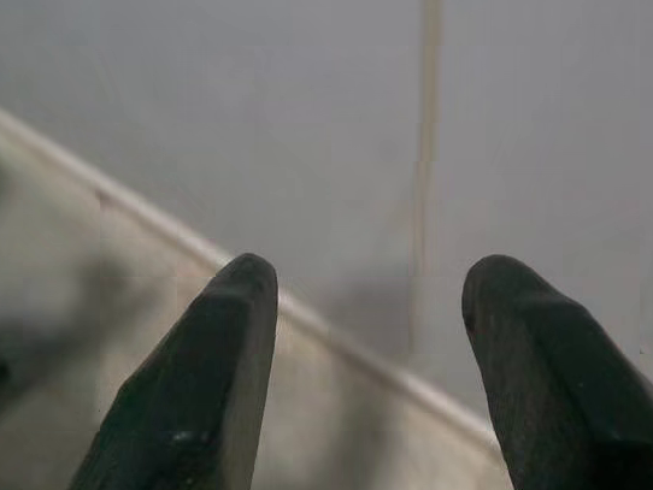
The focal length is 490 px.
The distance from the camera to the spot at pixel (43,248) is 0.858 m.
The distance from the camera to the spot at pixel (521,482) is 0.076 m.
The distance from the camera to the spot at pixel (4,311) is 0.840 m.
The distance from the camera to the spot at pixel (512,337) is 0.075 m.
